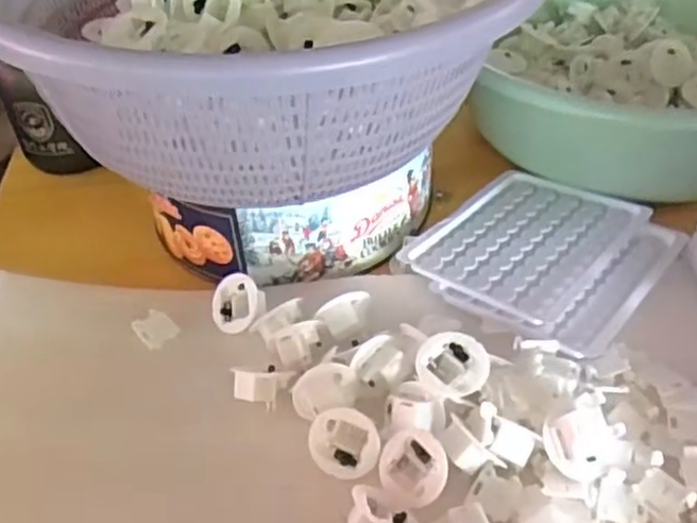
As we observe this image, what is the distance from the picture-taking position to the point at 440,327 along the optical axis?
40.3 centimetres

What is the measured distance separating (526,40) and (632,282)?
0.823 feet

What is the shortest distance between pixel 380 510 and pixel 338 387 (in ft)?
0.196

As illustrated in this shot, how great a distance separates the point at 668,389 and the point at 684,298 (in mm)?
73

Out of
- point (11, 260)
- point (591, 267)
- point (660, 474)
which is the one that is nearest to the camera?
point (660, 474)

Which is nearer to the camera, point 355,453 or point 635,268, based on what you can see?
point 355,453

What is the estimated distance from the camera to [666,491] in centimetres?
31.9

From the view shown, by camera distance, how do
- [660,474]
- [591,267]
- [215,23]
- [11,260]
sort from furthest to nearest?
1. [11,260]
2. [591,267]
3. [215,23]
4. [660,474]

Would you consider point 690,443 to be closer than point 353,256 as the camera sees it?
Yes

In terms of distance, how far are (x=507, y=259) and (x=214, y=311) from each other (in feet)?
0.549

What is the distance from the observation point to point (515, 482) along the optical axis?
32.6 centimetres

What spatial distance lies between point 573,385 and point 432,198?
0.607 feet

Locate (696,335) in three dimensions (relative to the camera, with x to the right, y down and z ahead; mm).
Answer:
(183, 39, 400)

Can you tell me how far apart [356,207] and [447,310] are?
7.7 cm

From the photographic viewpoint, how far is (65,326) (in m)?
0.396

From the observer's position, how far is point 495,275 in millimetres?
413

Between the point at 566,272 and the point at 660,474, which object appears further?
the point at 566,272

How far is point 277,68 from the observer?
0.325m

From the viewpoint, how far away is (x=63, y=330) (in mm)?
395

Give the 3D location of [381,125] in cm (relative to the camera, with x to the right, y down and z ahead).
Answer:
(1.6, -6.4, 35.2)

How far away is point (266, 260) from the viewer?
431 millimetres

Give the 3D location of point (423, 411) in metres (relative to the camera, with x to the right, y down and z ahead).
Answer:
(0.034, 0.068, 0.337)

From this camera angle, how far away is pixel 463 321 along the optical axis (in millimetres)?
405
